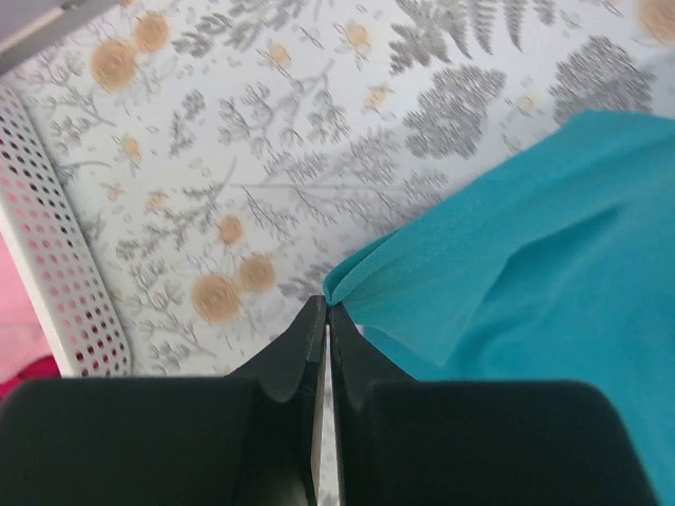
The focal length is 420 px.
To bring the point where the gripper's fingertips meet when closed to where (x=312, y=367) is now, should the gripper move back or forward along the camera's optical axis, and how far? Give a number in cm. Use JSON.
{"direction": "back", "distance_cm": 6.4}

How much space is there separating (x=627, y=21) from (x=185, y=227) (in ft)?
1.08

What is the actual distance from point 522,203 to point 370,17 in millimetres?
169

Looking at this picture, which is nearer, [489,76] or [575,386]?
[575,386]

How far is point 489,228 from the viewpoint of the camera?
21.4 centimetres

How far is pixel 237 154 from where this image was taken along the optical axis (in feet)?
1.02

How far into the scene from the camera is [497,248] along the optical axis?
219 millimetres

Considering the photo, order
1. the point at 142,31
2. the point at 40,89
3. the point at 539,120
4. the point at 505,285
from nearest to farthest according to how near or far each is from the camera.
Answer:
the point at 505,285, the point at 539,120, the point at 142,31, the point at 40,89

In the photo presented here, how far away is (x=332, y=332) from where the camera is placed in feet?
0.36

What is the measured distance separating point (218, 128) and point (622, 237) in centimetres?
27.6

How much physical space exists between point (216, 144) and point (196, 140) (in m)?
0.02

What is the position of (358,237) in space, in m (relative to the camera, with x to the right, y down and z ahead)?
(0.021, -0.014, 0.298)

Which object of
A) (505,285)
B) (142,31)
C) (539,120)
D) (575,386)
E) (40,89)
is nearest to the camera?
(575,386)

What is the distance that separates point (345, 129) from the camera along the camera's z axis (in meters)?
0.29

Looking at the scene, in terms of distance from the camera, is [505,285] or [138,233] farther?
[138,233]

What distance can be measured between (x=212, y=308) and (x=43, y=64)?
0.806ft

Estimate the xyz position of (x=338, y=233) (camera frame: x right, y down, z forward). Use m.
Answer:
(0.006, -0.017, 0.300)

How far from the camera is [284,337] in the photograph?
10.3 cm

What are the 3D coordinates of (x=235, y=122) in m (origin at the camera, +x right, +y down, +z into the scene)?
(-0.070, -0.100, 0.308)

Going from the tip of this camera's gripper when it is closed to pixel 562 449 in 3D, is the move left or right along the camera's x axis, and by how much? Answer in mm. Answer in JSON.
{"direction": "right", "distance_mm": 18}

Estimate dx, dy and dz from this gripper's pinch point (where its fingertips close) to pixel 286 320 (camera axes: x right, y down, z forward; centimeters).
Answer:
(-3.1, 3.1, 16.5)

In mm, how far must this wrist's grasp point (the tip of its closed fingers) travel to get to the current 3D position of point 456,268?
96

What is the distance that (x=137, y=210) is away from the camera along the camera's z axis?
332 millimetres

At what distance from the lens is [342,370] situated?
0.08 metres

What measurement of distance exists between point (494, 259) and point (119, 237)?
286 mm

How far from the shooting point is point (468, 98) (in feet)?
0.90

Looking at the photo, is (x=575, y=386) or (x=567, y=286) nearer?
(x=575, y=386)
